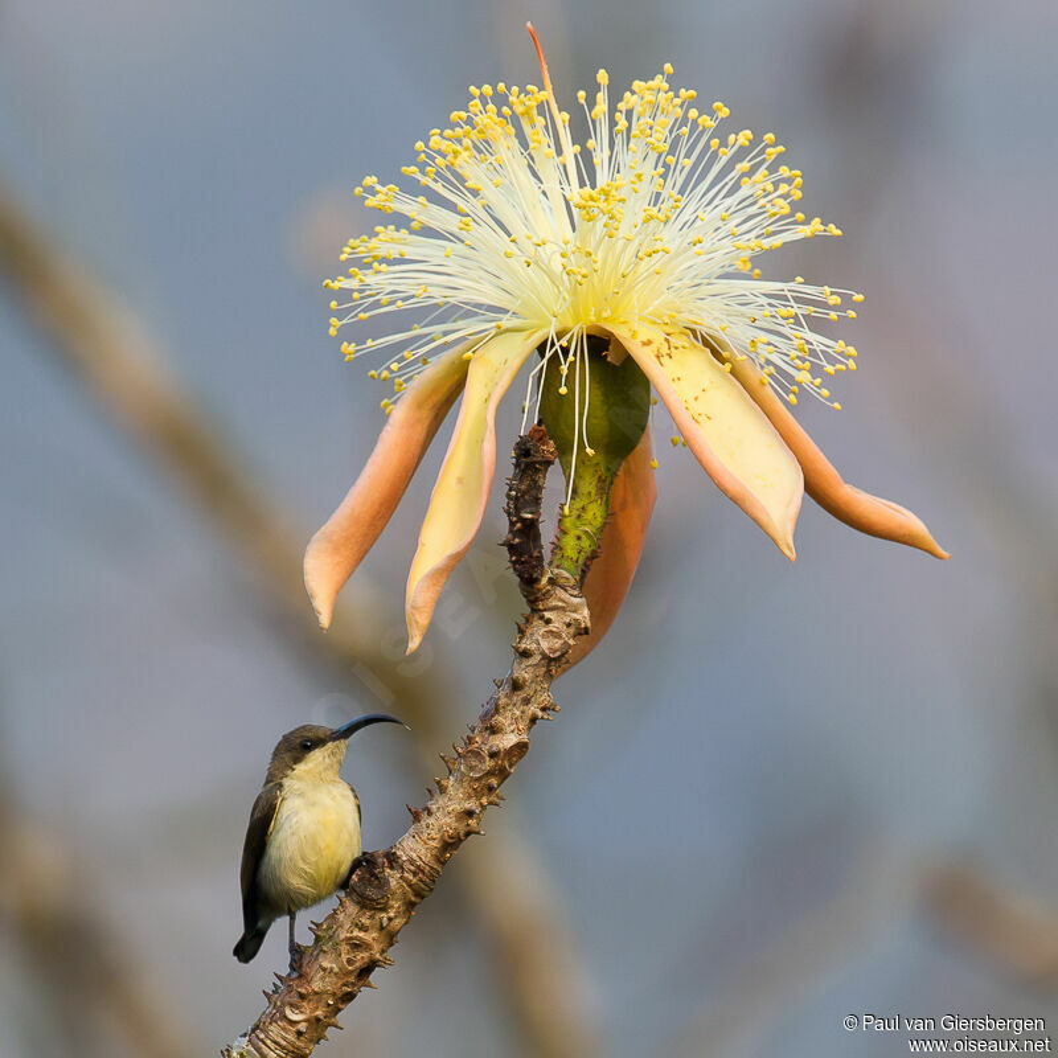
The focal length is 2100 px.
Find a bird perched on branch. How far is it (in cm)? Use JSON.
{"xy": [299, 832], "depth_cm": 76.2}
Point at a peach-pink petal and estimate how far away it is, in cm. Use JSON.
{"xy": [463, 476], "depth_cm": 70.3}
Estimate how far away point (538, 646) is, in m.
0.670
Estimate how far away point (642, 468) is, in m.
0.780
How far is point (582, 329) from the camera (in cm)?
75.6
